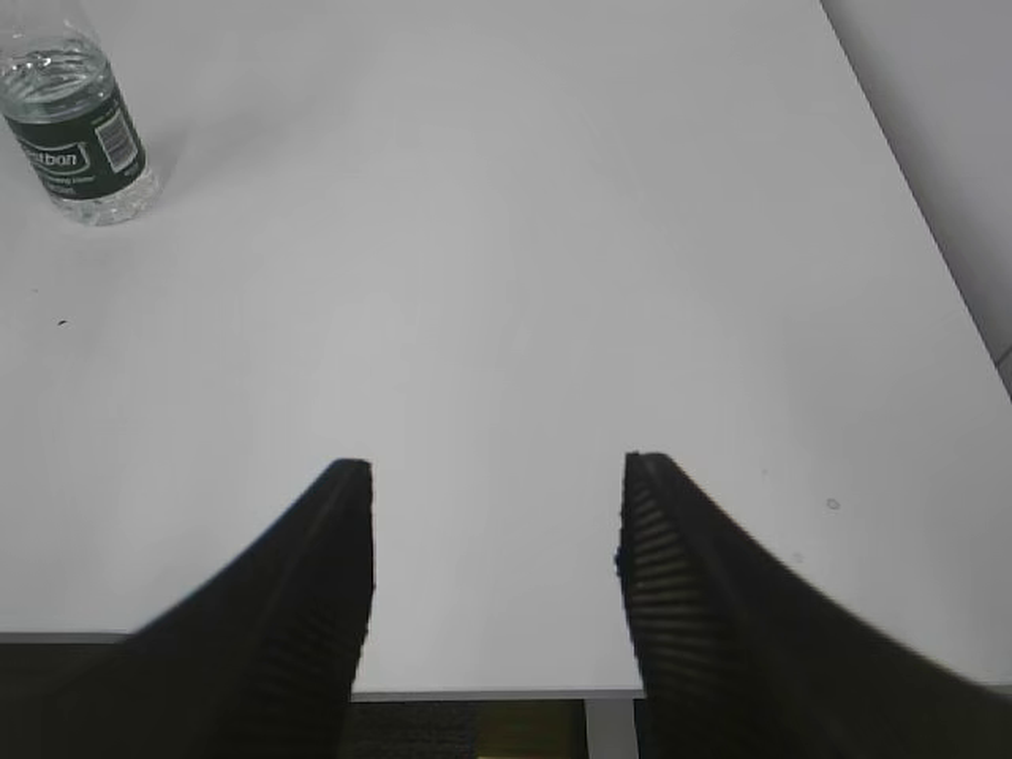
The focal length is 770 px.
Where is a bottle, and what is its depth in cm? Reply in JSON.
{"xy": [78, 133], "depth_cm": 43.1}
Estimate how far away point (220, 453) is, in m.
0.394
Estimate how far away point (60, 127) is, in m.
0.424
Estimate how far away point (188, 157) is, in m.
0.516
